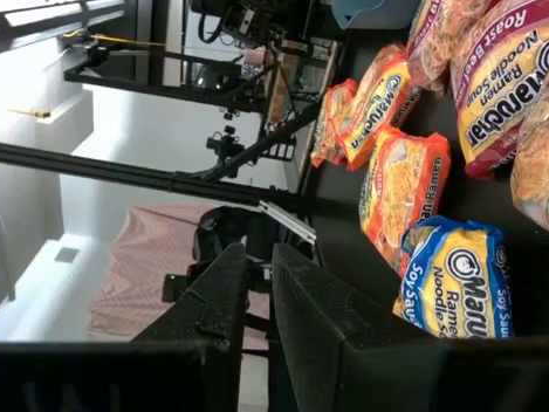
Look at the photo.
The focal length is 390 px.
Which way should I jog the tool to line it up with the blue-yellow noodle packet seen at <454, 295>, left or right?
Right
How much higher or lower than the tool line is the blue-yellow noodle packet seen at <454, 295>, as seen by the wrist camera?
Down by 86 millimetres
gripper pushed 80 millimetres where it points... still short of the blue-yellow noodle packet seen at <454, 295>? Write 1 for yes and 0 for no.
1
